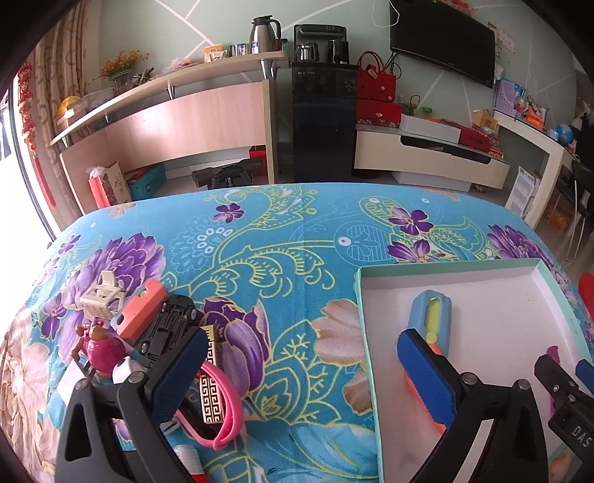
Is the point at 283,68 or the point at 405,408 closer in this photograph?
the point at 405,408

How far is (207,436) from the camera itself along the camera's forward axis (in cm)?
10.7

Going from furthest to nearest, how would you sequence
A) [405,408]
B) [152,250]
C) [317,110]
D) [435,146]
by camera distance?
[435,146], [317,110], [152,250], [405,408]

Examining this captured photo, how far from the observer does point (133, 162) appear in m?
1.154

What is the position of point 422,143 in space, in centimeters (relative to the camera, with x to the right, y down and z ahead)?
(71.3, -70.1, 107.5)

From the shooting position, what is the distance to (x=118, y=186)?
980mm

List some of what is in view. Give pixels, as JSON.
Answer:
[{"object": "wall television", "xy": [443, 40]}]

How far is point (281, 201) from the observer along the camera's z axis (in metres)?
0.310

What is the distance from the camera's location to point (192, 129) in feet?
3.570

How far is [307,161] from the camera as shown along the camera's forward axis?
1134 mm

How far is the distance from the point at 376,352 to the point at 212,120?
55.00 inches

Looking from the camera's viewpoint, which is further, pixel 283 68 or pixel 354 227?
pixel 283 68

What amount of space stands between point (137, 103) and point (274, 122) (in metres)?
1.168

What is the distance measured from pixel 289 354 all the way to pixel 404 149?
1310 mm

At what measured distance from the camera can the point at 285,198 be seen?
31.5 cm

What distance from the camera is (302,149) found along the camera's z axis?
3.568 ft

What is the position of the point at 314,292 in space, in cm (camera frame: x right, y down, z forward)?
(1.2, 2.8, 21.1)

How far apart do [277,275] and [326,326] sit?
0.072m
